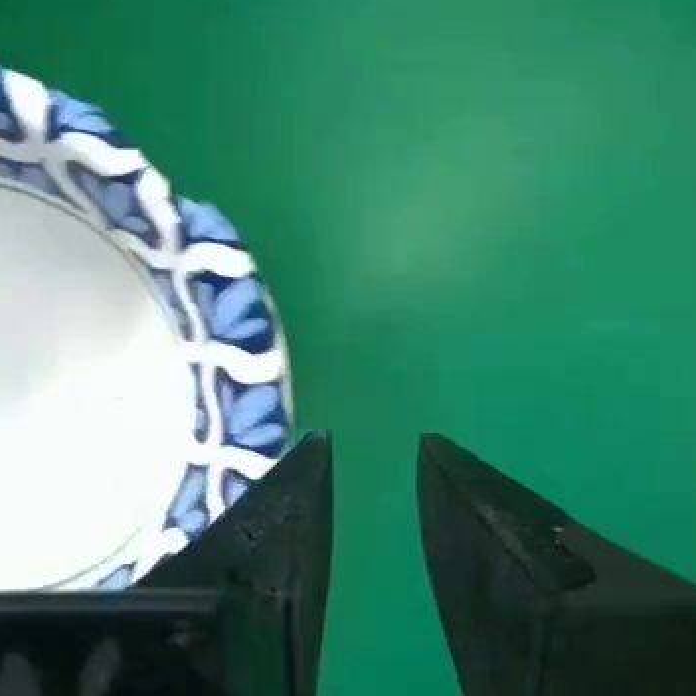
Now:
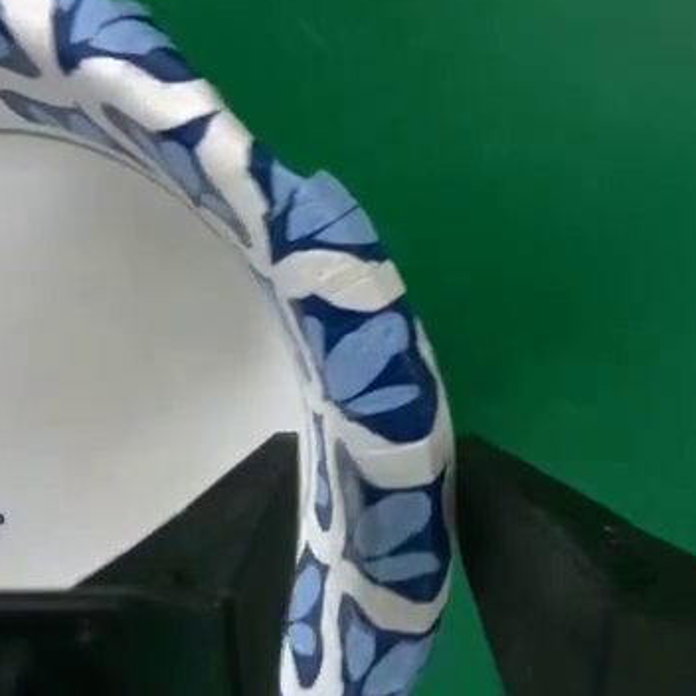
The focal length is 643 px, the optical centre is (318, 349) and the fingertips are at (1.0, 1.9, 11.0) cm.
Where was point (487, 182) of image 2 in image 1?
[283, 225]
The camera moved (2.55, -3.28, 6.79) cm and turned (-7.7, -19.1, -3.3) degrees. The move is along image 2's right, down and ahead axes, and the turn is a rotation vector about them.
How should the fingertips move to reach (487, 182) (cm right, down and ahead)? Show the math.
Match in image 1: (283, 225)
Lens distortion: small
With the camera's turn undone = (283, 225) rotated by (7.7, 19.1, 3.3) degrees = (516, 129)
Shift in y = 129 - 182 = -53 px
Pixels from centre = 129 - 349 = -220 px
Depth = (focal length * move down - pixels from centre * move ahead) / shift = (643 * (-3.28) - (-220) * 6.79) / (-53) = (-2109.04 - (-1493.8)) / (-53) = -615.24 / (-53) = 11.6 cm
Right of the camera = (x - centre x) * depth / focal length = (487 - 318) * 11.6 / 643 = 3.0 cm
Down from the camera = (y - centre y) * depth / focal length = (182 - 349) * 11.6 / 643 = -3.0 cm
Offset = (right, down, depth) - fingertips = (3.0, -3.0, 11.6) - (1.0, 1.9, 11.0) = (2.0, -4.9, 0.6) cm
Between the fingers? no
